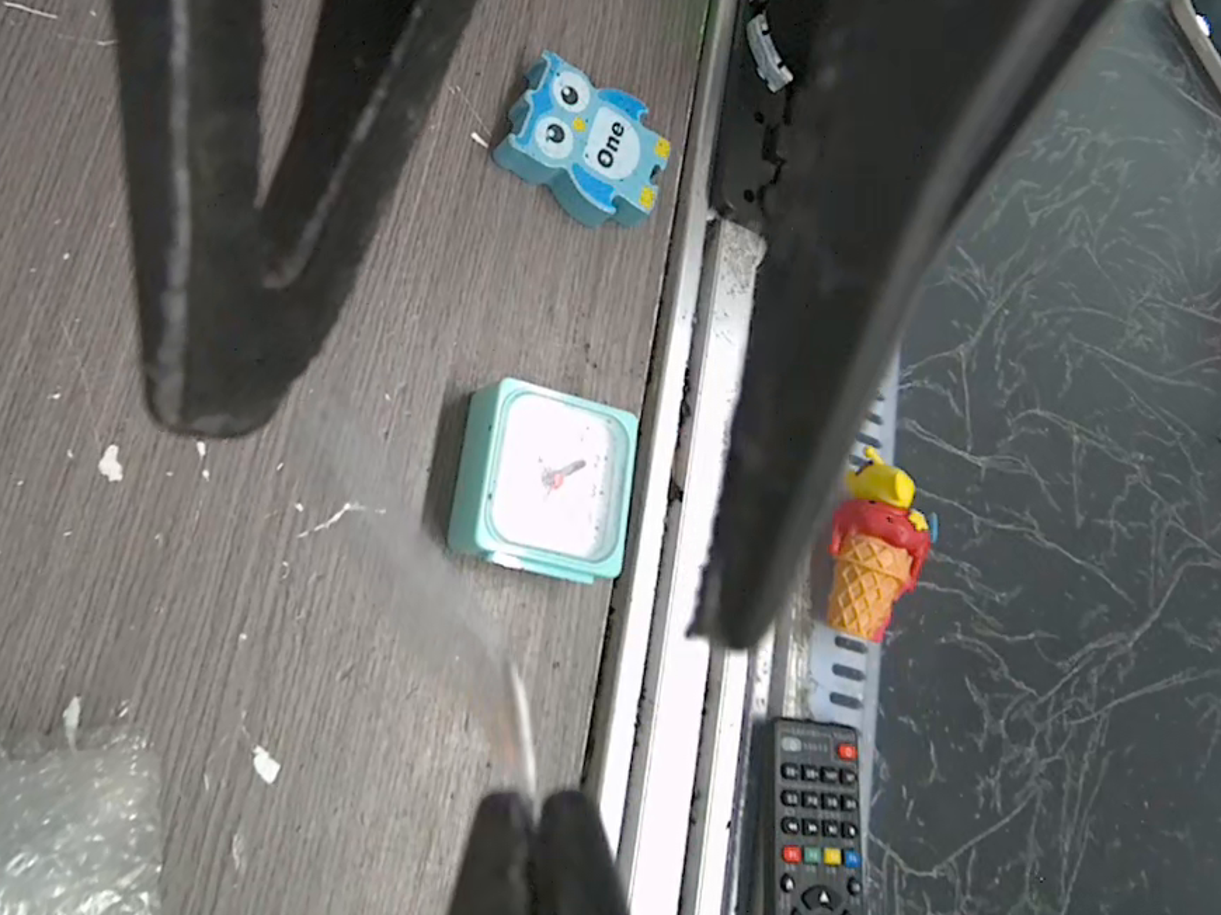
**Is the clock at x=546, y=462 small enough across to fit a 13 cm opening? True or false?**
true

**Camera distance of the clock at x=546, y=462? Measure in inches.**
13.7 in

